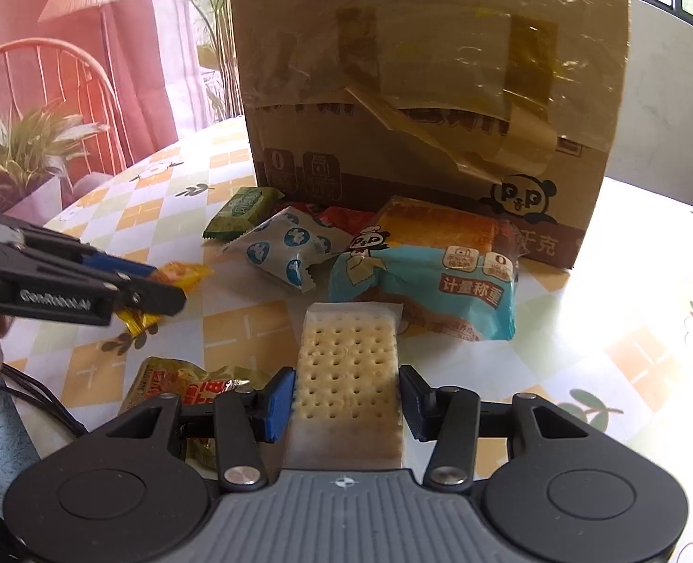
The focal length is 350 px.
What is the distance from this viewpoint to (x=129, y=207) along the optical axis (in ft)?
1.167

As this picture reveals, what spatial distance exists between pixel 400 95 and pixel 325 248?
0.111 meters

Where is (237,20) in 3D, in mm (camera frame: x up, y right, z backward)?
(214, -88, -217)

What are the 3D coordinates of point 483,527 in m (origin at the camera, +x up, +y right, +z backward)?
(-0.039, 0.022, -0.042)

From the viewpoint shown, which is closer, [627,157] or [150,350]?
[150,350]

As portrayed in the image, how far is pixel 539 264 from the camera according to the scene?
0.228 meters

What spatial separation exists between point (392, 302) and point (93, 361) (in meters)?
0.198

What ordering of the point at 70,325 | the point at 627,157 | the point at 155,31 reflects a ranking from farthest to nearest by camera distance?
the point at 627,157 → the point at 155,31 → the point at 70,325

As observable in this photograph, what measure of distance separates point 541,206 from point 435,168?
0.077m

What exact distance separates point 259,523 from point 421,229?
0.175m

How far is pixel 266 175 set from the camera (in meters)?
0.310

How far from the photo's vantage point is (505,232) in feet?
0.627

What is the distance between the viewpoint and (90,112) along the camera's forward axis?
40.5 centimetres

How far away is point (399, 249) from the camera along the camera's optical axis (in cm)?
18.0

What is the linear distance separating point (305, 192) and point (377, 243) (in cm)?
13.6

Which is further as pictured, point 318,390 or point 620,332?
point 620,332

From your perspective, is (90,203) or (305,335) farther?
(90,203)

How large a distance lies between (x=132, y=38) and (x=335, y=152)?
1.653ft

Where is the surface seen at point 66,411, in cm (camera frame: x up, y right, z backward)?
(-7.8, -17.1, -15.2)

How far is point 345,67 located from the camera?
0.206m

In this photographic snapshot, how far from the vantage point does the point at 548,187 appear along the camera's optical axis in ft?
0.633

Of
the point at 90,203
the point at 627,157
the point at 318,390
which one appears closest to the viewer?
the point at 318,390

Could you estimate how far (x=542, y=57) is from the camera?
0.145 m
